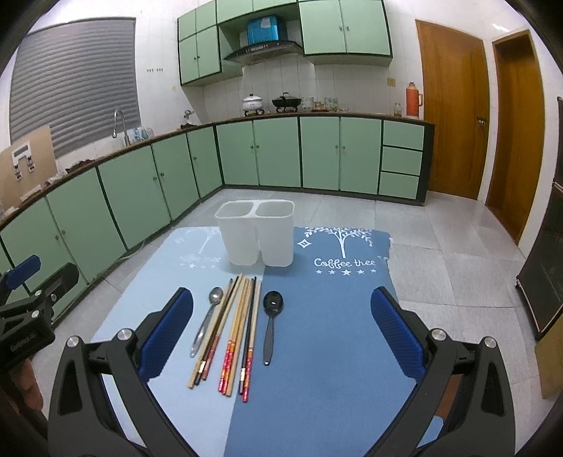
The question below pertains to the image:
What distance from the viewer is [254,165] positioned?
7.087 feet

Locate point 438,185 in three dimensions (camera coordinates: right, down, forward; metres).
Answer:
(1.830, -0.525, 2.001)

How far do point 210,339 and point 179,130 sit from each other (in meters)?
1.912

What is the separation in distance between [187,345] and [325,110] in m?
1.991

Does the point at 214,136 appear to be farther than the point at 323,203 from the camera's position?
Yes

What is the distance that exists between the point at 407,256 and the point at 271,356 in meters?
1.202

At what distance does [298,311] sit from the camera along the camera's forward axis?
34.7cm

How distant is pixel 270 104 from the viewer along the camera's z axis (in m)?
2.244

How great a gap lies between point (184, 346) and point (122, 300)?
216 mm

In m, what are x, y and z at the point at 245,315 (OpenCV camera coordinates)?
(-0.062, 0.144, 0.341)

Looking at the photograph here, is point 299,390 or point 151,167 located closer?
point 299,390

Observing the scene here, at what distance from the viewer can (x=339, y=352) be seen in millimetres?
272

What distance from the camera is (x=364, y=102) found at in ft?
6.147

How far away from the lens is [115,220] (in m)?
1.219

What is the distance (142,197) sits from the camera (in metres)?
1.402

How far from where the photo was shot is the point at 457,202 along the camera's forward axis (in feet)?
5.827
